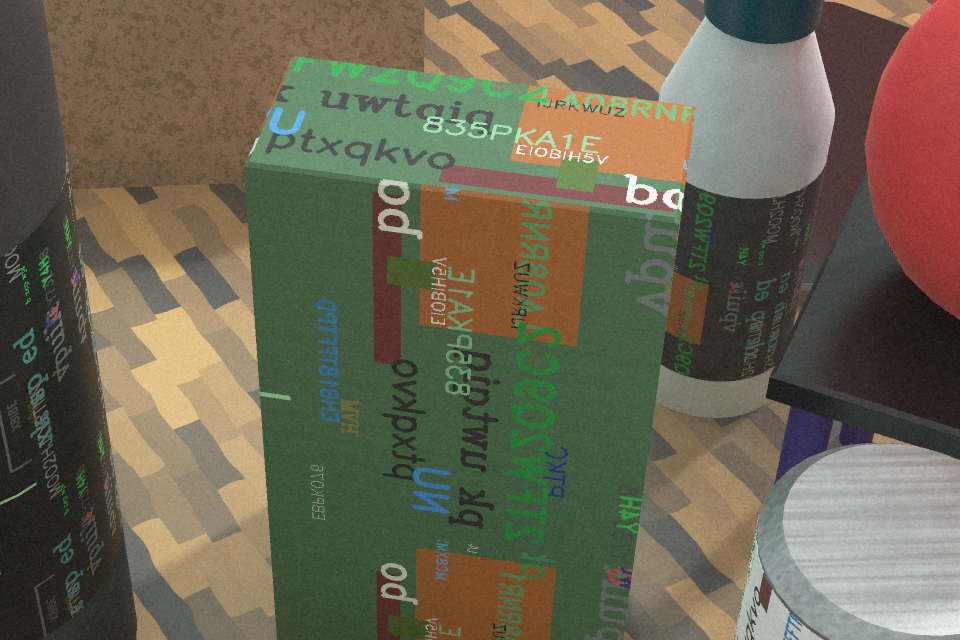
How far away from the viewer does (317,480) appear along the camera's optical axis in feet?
1.36

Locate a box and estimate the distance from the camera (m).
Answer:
(458, 348), 0.381 m

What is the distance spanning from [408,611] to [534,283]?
113mm

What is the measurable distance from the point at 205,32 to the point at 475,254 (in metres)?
0.23

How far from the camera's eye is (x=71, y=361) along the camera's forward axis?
0.38m

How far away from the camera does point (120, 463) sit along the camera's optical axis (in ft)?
1.68

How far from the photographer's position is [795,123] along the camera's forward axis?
0.47 m

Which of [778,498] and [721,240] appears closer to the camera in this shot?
[778,498]

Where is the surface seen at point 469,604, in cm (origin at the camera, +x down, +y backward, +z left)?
(6.8, -43.6, 0.3)

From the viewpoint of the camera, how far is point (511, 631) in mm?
440

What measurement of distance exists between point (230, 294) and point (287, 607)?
0.477 ft

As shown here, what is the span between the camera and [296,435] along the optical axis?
16.02 inches

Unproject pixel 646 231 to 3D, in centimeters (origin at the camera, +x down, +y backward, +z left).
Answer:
(-1.7, -35.1, -3.2)

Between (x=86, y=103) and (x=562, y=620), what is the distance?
250mm

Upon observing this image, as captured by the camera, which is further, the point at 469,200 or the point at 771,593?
the point at 469,200

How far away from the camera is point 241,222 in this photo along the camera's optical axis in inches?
23.36

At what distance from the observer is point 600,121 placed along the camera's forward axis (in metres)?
0.37

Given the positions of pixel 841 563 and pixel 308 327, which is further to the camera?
pixel 308 327
